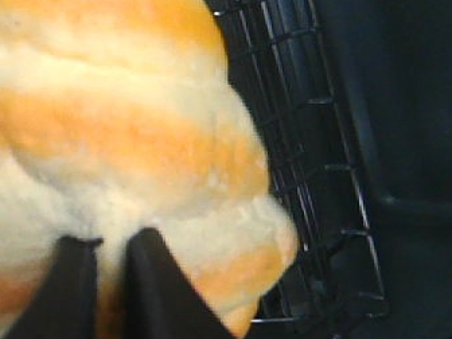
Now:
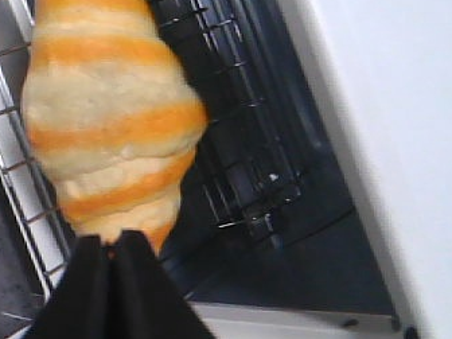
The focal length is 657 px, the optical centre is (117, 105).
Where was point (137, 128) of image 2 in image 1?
hidden
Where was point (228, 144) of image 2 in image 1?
hidden
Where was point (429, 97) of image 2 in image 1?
out of view
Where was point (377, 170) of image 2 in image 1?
out of view
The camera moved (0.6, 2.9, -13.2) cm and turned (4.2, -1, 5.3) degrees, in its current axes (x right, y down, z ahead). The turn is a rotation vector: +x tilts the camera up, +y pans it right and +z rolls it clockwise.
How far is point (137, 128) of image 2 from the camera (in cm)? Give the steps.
In image 1: hidden, so can't triangulate
Estimated depth ≈ 25.1 cm
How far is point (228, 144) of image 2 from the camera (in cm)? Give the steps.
In image 1: hidden, so can't triangulate
Estimated depth ≈ 39.8 cm
